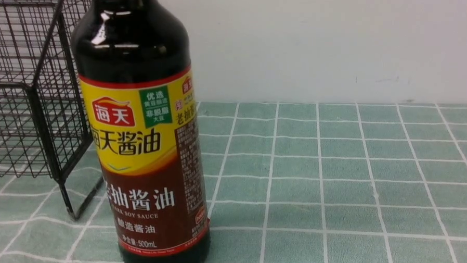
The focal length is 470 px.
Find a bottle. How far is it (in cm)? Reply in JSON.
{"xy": [131, 42], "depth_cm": 22.5}
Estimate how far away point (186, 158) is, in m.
0.278
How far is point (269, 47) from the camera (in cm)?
53.9
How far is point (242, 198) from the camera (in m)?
0.410
